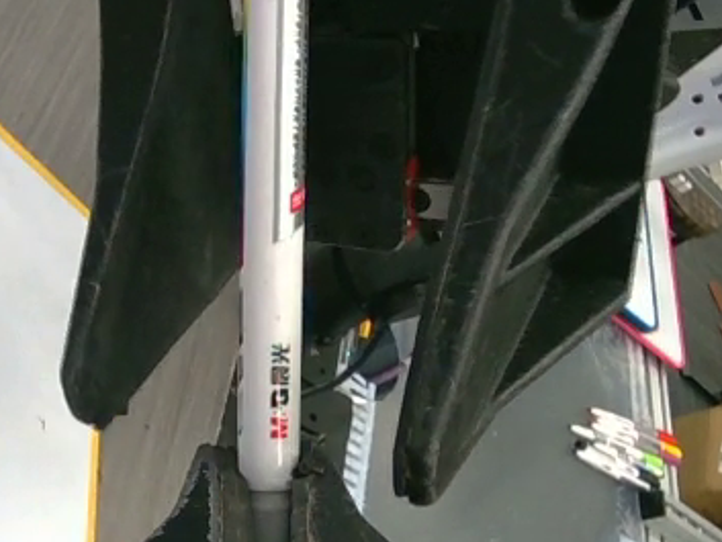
Compare point 680,211 with point 365,93: which one is closer to the camera?
=> point 365,93
Out of point 655,301 and point 105,475, which one is the farther away?
=> point 655,301
Which is closer to the camera if you compare point 389,436 and point 491,234?
=> point 491,234
I'd like the distance from the camera to point 534,500.
=> ~721 mm
How far is point 365,93 from point 680,211?
=> ~1420 mm
